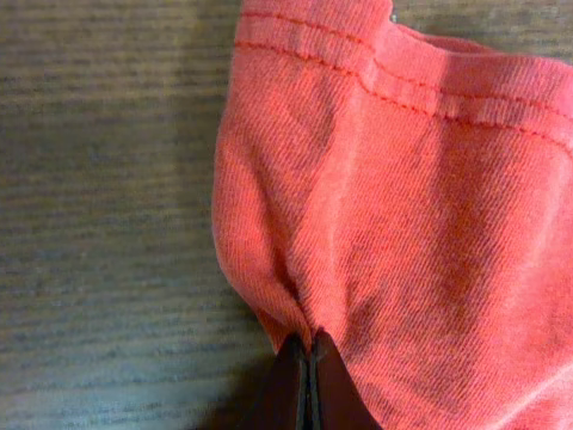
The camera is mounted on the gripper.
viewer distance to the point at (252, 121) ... 0.089 meters
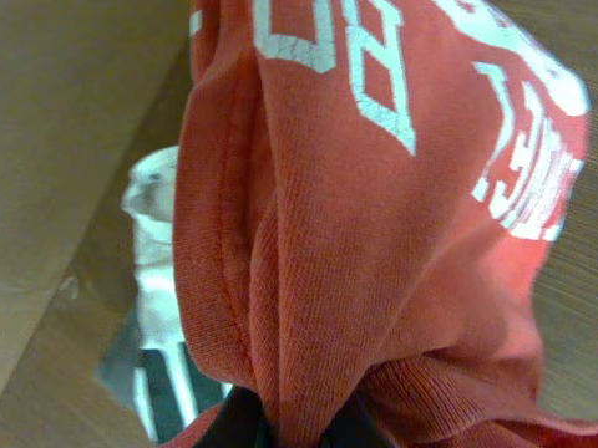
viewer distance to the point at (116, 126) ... 0.419 meters
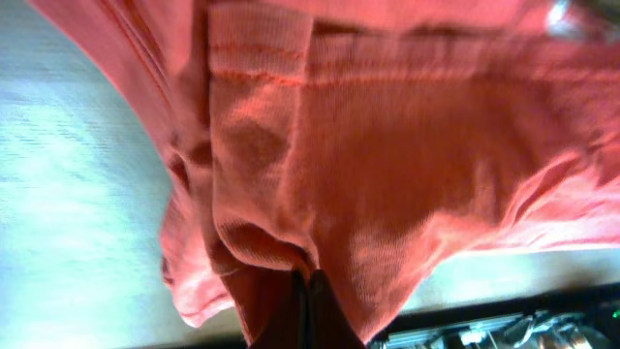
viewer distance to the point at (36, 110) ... 0.121 meters
